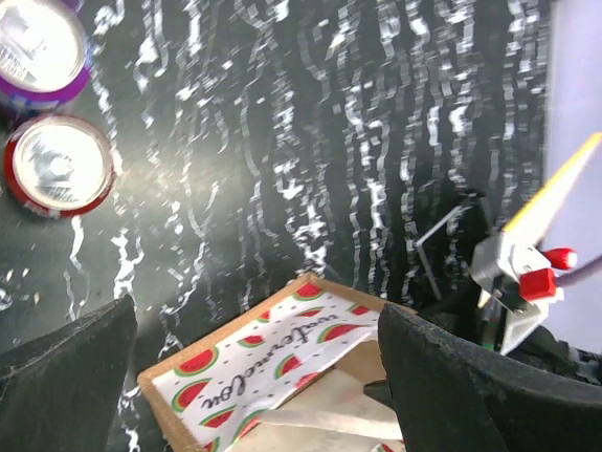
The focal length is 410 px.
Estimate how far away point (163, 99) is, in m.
0.39
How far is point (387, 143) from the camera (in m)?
0.53
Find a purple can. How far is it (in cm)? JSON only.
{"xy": [28, 42], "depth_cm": 23.3}
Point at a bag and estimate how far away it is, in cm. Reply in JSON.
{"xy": [301, 353], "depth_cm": 34.4}
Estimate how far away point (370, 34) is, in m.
0.50
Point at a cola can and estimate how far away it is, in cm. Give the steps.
Pixel: (59, 165)
Opposite edges: (5, 176), (110, 156)
Apparent size = √((110 - 5)² + (176 - 156)²) = 107 px
Real size ≈ 6.1 cm
Distance from the camera = focal length × real size / apparent size = 410 × 6.1 / 107 = 23.4 cm
